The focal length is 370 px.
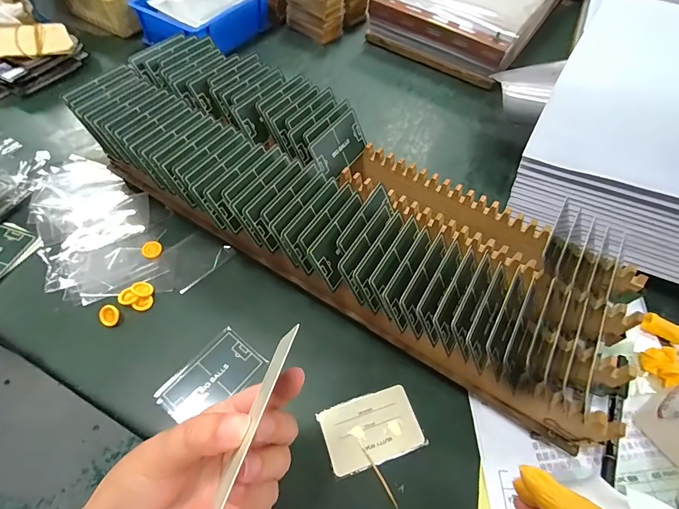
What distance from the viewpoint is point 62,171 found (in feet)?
1.566

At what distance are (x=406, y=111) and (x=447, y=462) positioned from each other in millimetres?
482

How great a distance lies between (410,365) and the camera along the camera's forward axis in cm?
37.3

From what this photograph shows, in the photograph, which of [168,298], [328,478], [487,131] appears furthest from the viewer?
[487,131]

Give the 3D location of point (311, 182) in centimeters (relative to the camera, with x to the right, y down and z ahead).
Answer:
(-2.7, -6.7, 34.9)

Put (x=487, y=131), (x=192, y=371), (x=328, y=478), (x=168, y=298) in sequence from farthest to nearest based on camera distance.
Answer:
(x=487, y=131) → (x=168, y=298) → (x=192, y=371) → (x=328, y=478)

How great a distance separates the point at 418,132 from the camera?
1.827 ft

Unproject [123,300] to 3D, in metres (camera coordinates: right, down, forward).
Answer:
(-0.221, 0.047, 0.379)

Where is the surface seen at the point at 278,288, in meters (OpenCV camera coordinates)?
(-0.067, 0.037, 0.404)

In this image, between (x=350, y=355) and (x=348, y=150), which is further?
(x=348, y=150)

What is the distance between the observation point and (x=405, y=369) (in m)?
0.369

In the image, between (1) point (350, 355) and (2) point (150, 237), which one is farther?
(2) point (150, 237)

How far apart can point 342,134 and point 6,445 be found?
3.882 ft

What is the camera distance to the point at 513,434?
13.44 inches

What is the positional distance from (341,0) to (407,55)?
148mm

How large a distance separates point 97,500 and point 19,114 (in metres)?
0.577

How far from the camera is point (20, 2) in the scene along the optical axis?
553 mm

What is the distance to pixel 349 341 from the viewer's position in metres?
0.377

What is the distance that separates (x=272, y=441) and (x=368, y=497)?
0.561 feet

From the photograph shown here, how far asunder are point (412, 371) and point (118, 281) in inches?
12.70

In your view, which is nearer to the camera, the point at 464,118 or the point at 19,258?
the point at 19,258

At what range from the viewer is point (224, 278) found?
0.409 metres

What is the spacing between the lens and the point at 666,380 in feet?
1.202
